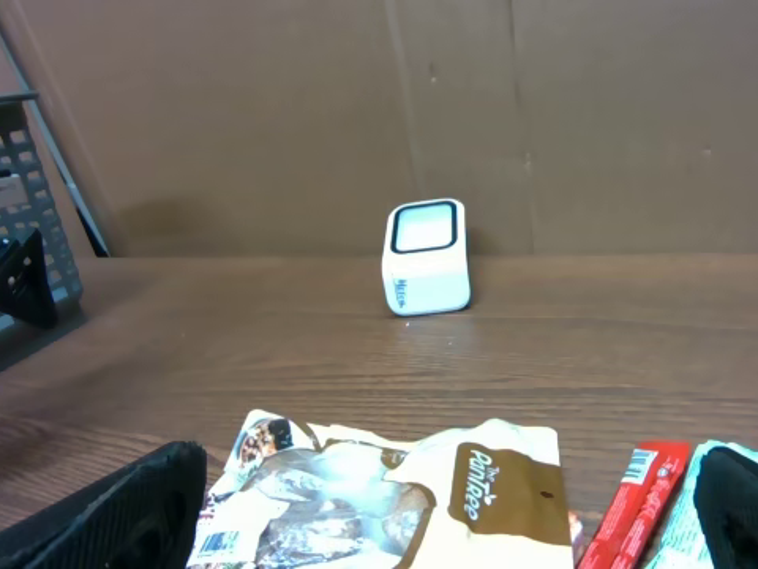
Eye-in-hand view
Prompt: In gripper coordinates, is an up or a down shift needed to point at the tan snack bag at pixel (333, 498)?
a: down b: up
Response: a

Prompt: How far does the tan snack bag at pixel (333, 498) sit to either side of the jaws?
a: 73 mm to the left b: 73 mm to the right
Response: a

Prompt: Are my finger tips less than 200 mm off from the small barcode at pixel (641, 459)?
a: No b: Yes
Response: a

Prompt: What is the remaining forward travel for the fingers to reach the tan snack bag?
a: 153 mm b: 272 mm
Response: a

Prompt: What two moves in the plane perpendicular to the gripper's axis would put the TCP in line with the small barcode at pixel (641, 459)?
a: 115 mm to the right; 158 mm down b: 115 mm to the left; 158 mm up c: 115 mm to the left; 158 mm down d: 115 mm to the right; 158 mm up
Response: a

